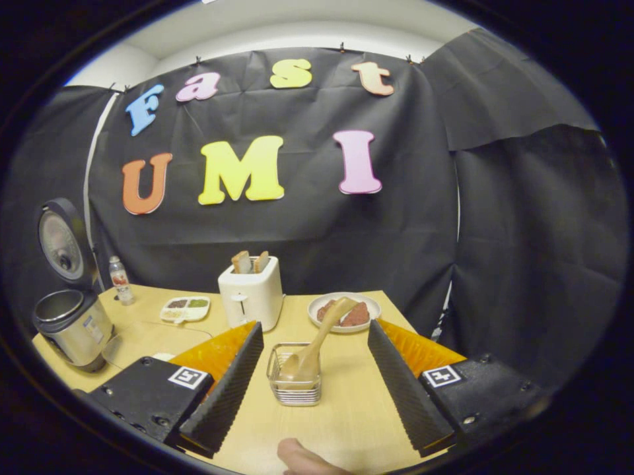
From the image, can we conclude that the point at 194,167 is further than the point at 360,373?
Yes

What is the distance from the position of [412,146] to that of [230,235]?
893 mm

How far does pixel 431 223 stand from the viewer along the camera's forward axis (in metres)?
0.82

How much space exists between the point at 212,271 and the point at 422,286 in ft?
3.02

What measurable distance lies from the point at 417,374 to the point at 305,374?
22.5 centimetres

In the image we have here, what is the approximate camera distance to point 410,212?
0.82m

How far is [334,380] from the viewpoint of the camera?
0.31 metres

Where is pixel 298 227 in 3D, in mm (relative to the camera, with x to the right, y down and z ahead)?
(-72, -42, 810)

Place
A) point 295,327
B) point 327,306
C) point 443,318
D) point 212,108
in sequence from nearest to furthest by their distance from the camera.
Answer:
point 295,327 < point 327,306 < point 212,108 < point 443,318

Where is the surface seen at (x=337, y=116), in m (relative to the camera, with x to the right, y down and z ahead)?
(0.091, -0.597, 0.781)

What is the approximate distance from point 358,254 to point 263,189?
0.48 metres

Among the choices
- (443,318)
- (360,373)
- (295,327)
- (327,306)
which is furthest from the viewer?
(443,318)

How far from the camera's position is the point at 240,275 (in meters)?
0.48

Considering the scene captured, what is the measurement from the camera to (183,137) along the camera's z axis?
713 mm

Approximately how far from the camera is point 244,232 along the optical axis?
31.93 inches

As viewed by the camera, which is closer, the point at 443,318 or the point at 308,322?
the point at 308,322

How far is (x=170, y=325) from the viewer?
0.44m

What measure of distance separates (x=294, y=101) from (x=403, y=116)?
49.5 centimetres

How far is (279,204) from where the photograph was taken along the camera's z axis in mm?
808

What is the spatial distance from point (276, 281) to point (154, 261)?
643 mm

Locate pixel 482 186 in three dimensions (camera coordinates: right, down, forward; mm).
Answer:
(659, -234, 632)

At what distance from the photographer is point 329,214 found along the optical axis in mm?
804

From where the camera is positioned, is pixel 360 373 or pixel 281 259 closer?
pixel 360 373
